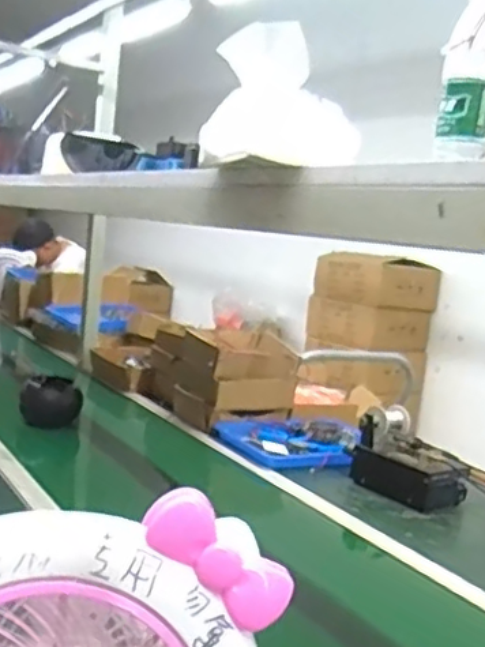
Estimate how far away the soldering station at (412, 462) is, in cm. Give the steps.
Edge pixels: (349, 469), (466, 469)
Actual size ≈ 21.1 cm
Apparent size = 466 - 349 = 117 px
Focal length ≈ 770 px
Distance from the camera = focal length · actual size / apparent size = 770 · 21.1 / 117 = 138.9 cm
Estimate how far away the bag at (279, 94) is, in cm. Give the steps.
Edge pixels: (198, 135), (360, 135)
Actual size ≈ 14.0 cm
Apparent size = 360 - 198 = 162 px
Distance from the camera = focal length · actual size / apparent size = 770 · 14.0 / 162 = 66.5 cm
